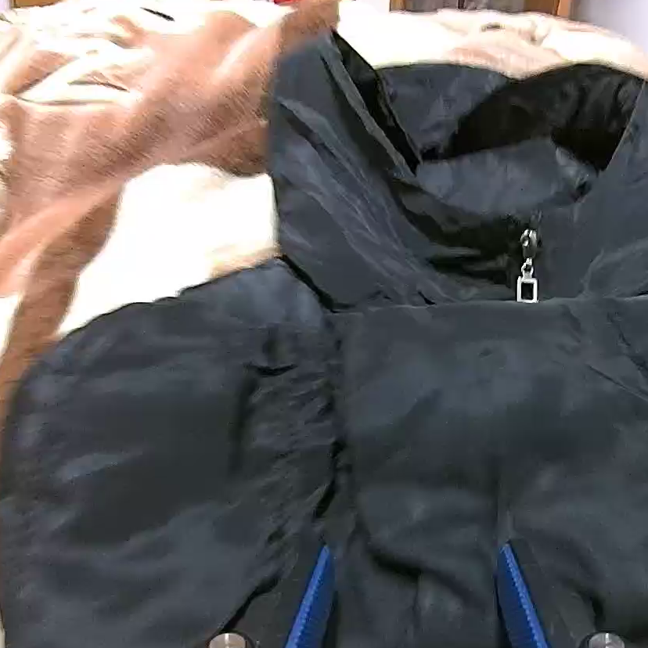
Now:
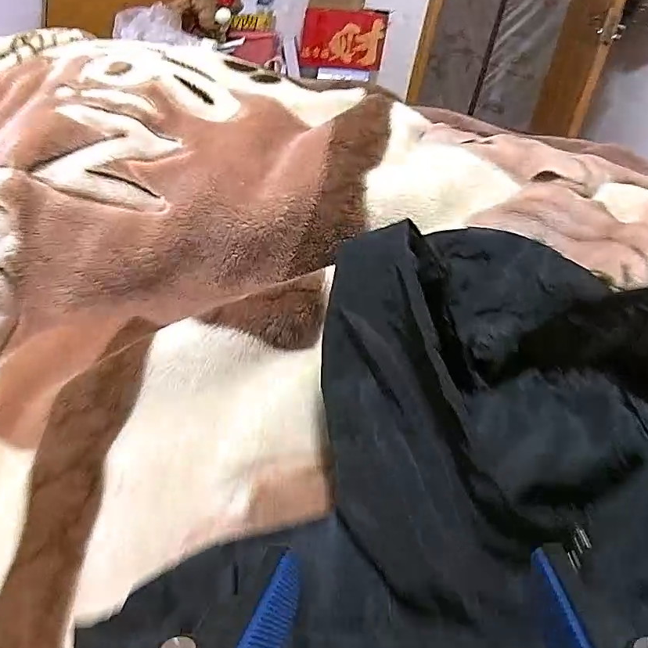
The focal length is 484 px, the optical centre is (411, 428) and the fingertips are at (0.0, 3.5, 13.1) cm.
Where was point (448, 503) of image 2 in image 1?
[387, 227]
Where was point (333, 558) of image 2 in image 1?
[274, 284]
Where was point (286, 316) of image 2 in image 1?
[246, 149]
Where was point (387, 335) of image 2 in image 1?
[319, 109]
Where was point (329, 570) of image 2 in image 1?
[266, 287]
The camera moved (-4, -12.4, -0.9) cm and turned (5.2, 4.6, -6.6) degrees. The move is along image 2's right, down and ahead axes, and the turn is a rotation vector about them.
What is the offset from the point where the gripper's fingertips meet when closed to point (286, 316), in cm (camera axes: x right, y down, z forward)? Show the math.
Match in image 1: (246, 149)
Lens distortion: too large to triangulate
Depth by eye: about 34.0 cm
Right of the camera: about -9.2 cm
Down from the camera: about -8.2 cm
From the fingertips = (right, down, depth) - fingertips = (-9.2, -8.2, 34.0) - (0.0, 3.5, 13.1) = (-9.2, -11.7, 20.9) cm
Between the fingers? no
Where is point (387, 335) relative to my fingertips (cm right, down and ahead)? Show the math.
Match in image 1: (319, 109)
Lens distortion: too large to triangulate
Depth by eye: about 26.2 cm
Right of the camera = (x - centre x) * depth / focal length = (387 - 411) * 26.2 / 484 = -1.3 cm
Down from the camera = (y - centre y) * depth / focal length = (335 - 428) * 26.2 / 484 = -5.0 cm
From the fingertips = (right, down, depth) - fingertips = (-1.3, -5.0, 26.2) - (0.0, 3.5, 13.1) = (-1.3, -8.5, 13.1) cm
Between the fingers? no
